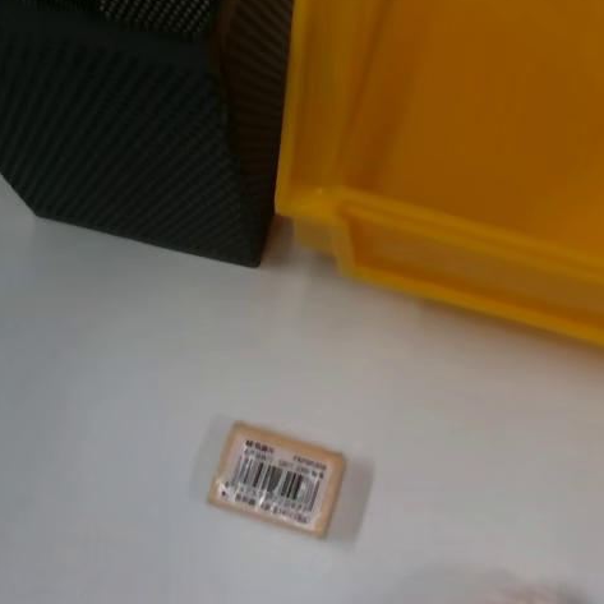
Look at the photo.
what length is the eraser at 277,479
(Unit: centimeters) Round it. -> Maybe 3 cm.
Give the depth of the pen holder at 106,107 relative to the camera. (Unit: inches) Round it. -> Maybe 6 in.
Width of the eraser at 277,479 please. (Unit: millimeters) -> Close to 22 mm.
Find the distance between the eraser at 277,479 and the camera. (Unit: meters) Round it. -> 0.20 m.
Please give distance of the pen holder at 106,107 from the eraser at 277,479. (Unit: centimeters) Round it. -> It's about 10 cm.
